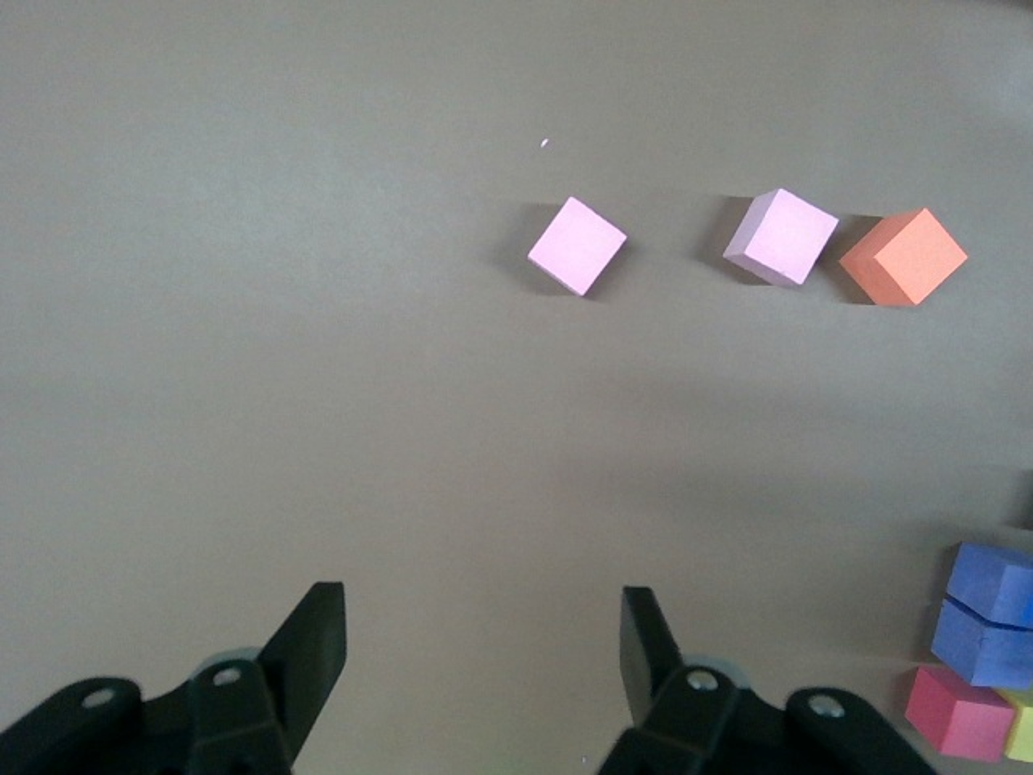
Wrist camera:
Operator: Any idea how wide the pink block at 578,242 is?
Robot: 5.8 cm
